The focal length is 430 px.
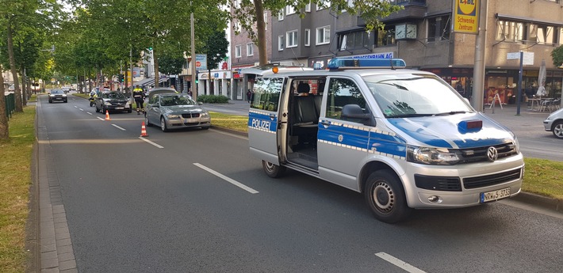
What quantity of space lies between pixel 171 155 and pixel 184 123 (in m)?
5.75

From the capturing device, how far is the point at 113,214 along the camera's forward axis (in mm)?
6211

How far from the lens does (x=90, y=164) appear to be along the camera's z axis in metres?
10.1

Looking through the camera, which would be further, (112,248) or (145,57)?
(145,57)

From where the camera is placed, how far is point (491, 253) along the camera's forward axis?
4.57 meters

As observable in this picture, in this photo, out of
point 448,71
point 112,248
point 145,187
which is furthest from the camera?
point 448,71

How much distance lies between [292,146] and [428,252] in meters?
3.66

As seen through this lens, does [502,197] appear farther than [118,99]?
No

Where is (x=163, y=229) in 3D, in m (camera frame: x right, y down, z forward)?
(-1.51, 1.19, 5.54)

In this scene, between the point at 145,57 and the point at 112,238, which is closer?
the point at 112,238

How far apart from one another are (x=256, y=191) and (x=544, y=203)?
14.2 ft

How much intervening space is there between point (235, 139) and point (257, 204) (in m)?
8.08

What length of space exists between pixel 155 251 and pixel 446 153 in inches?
135

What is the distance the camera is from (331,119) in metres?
6.34

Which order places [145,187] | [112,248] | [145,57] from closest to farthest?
[112,248]
[145,187]
[145,57]

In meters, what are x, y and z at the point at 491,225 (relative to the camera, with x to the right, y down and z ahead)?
(2.64, 1.12, 5.45)

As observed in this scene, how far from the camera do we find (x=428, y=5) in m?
27.4

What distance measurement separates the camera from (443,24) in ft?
88.4

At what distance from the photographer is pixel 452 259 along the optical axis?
4426 millimetres

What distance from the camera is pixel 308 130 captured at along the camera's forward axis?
800 centimetres

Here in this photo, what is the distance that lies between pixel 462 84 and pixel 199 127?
63.5 feet

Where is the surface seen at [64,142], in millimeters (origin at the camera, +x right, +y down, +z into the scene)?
(-7178, 210, 14320)

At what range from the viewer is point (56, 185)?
8102 millimetres
